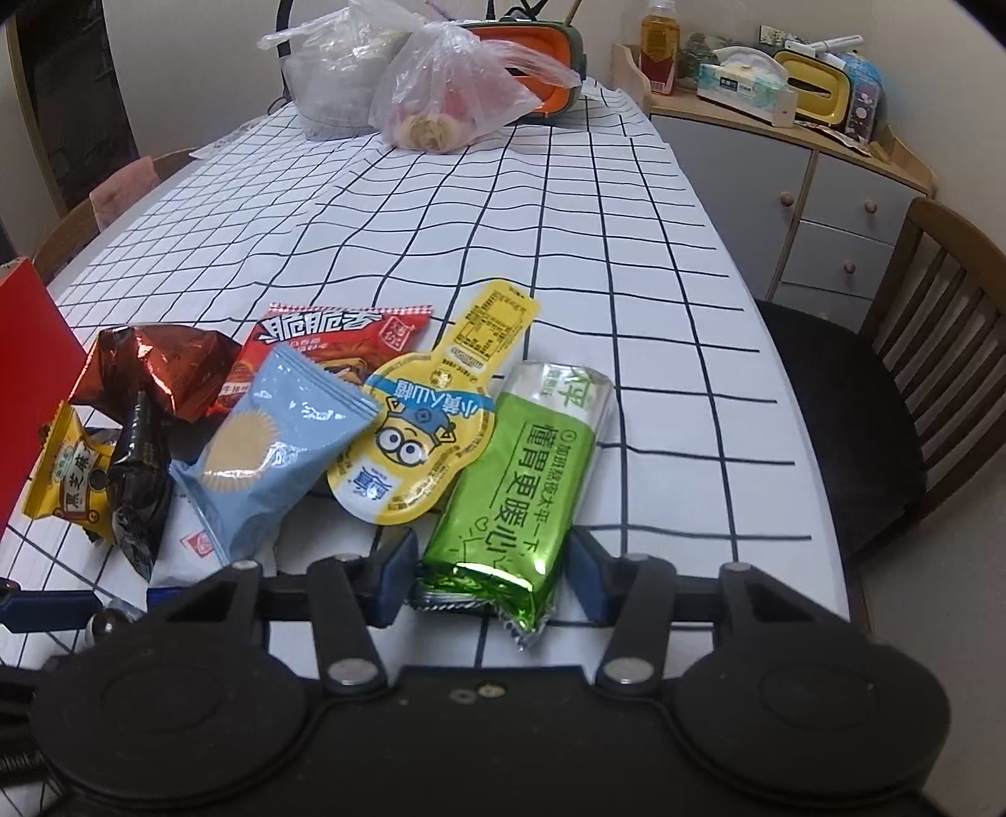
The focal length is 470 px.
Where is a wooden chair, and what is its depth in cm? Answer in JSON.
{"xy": [879, 409], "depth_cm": 59.7}
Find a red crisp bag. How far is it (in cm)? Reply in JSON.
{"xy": [327, 339], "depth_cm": 21.2}
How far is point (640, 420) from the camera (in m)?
0.20
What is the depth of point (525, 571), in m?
0.13
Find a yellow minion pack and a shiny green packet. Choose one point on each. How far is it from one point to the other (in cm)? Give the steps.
Yellow minion pack: at (415, 440), depth: about 16.8 cm
Shiny green packet: at (521, 478), depth: about 14.6 cm
Difference in the image plane: about 3.9 cm
Depth difference = 16.8 - 14.6 = 2.2 cm
Distance = sqrt(difference in the image plane^2 + depth difference^2) = sqrt(3.9^2 + 2.2^2) = 4.5 cm
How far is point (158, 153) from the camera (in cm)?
87.6
